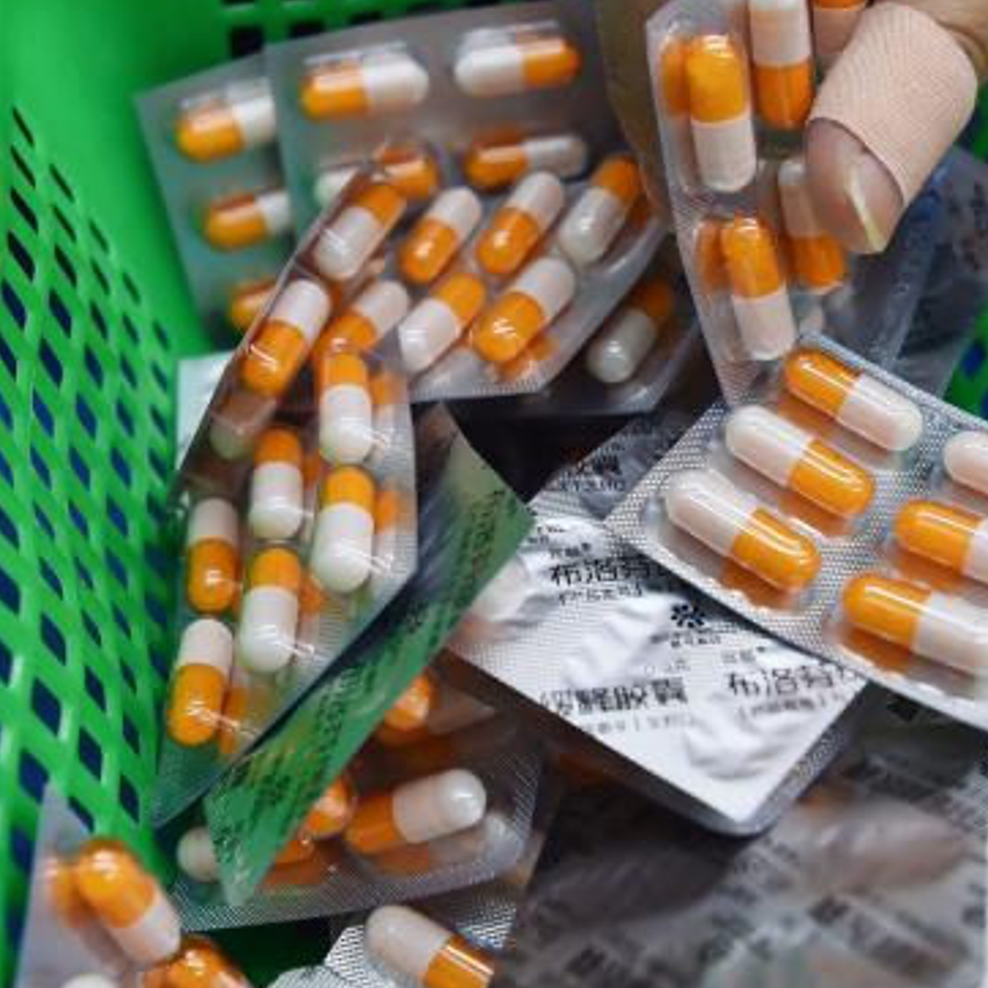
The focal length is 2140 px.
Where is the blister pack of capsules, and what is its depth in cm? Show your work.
Pixel: (285, 541)
Edges: (165, 820), (350, 339)
Size in the image = √((350 - 165)² + (820 - 339)²) = 515 px
Actual size ≈ 5.9 cm
Distance = focal length × actual size / size in the image = 2140 × 5.9 / 515 = 24.5 cm
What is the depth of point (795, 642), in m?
0.232
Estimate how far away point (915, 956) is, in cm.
19.7
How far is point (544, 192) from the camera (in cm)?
27.9
